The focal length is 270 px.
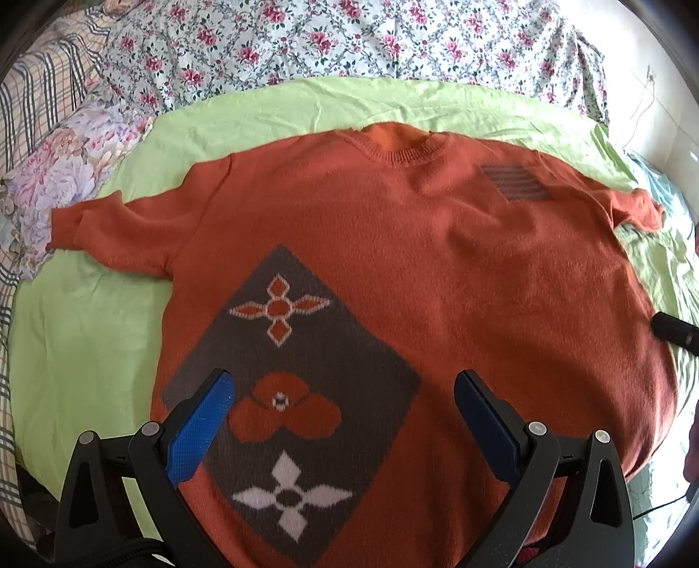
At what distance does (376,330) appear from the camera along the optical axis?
7.32 inches

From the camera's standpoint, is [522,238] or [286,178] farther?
[286,178]

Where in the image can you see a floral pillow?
[65,166]

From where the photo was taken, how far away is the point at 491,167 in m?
0.30

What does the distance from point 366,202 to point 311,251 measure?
79 millimetres

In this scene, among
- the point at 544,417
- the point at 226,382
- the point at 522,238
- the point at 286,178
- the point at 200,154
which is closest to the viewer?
the point at 226,382

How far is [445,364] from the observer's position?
0.17 metres

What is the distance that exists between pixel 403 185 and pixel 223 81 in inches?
19.24

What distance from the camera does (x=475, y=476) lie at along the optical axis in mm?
119

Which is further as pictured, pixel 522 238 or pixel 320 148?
pixel 320 148

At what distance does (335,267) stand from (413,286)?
64mm

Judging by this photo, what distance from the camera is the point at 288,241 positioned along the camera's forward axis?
0.23 metres

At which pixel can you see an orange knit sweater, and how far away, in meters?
(393, 244), 0.233 meters

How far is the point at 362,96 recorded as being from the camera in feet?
1.34

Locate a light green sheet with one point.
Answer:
(88, 349)

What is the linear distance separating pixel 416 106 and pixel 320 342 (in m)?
0.46

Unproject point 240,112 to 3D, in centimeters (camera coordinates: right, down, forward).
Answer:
(-19.7, -34.5, 40.0)

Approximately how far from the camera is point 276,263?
0.22 meters

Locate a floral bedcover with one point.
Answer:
(305, 44)

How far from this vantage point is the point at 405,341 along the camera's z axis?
0.18m

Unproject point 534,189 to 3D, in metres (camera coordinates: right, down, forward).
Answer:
(0.250, -0.138, 0.270)
